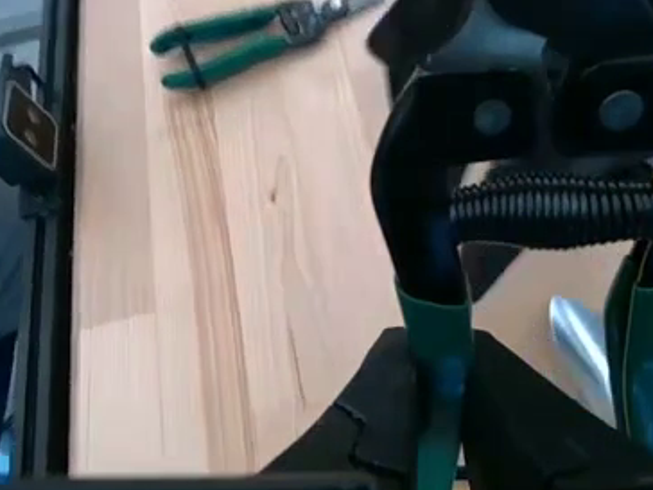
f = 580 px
[request] Check if point (x=69, y=196) is closer to camera than point (x=643, y=131). Write 1 for yes and 0 for no.
[reply] 0
[request] Looking at this photo, what's the depth of point (x=384, y=112)? Give it in millimeters.
[reply] 375 millimeters
[request] Give me the depth of point (x=628, y=397). Give it in millimeters.
[reply] 91 millimeters
[request] Calculate the distance from point (x=564, y=219) to point (x=628, y=397). Give it in millimeters.
[reply] 35 millimeters
[request] I need to know which is nearer the camera, point (x=323, y=40) or point (x=451, y=142).
[reply] Point (x=451, y=142)
[request] Please report the distance between the lens and point (x=564, y=219). Give it in millimeters.
[reply] 79 millimeters
